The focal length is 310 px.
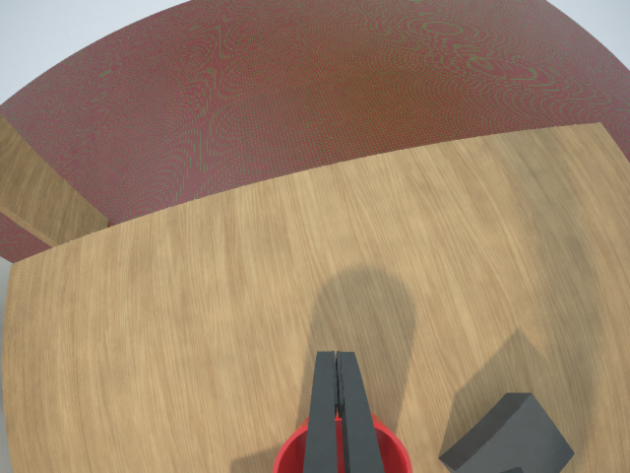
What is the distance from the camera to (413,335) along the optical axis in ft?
0.893

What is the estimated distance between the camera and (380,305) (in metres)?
0.288

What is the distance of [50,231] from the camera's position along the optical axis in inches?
38.98

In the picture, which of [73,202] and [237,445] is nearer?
[237,445]

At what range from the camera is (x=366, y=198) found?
342 mm

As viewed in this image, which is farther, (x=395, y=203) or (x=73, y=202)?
(x=73, y=202)

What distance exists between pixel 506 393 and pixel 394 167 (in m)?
0.283

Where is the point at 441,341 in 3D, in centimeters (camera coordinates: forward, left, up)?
(26.7, -12.1, -10.0)

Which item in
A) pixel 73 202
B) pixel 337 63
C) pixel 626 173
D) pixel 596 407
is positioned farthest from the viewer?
pixel 337 63

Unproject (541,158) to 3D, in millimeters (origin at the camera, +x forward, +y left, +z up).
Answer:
(353, -328, 113)

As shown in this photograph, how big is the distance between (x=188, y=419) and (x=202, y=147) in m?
1.641

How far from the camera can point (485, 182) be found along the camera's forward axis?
13.39 inches

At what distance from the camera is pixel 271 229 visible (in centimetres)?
33.4

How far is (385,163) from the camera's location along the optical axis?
0.362 meters

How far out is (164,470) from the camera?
0.224m

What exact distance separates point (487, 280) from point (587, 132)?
388 millimetres

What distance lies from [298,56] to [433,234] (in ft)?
7.000
